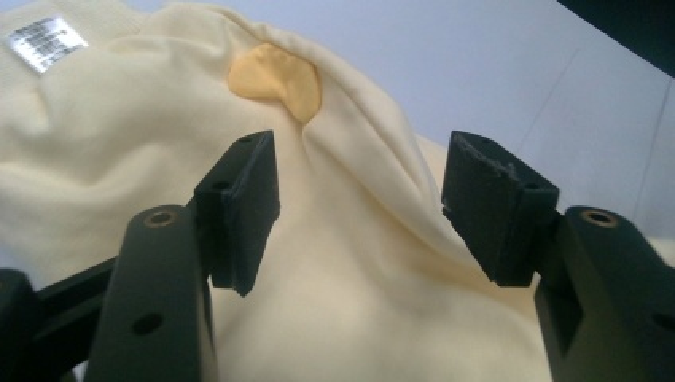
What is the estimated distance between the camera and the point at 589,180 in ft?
0.815

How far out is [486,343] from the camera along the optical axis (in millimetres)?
155

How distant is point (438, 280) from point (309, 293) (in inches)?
2.44

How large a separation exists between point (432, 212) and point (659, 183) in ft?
0.754

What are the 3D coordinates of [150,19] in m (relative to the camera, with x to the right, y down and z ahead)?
(-0.112, -0.103, 0.205)

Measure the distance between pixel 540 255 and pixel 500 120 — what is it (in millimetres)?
198

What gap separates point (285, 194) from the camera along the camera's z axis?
6.91 inches

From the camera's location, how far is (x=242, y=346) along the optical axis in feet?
0.454

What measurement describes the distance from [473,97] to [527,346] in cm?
17.4

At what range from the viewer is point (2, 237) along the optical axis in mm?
135

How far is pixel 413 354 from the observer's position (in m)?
0.152

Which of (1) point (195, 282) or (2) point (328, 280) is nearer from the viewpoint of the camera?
(1) point (195, 282)

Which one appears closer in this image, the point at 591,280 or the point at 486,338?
the point at 591,280

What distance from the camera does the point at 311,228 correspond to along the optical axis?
0.171 m

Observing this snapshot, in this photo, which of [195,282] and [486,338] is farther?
[486,338]

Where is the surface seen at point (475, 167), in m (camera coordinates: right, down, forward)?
(0.039, -0.007, 0.097)

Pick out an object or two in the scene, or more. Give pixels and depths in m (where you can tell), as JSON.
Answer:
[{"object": "cloth", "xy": [343, 263], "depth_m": 0.166}, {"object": "white label", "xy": [43, 42]}]

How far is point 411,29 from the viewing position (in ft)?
0.905
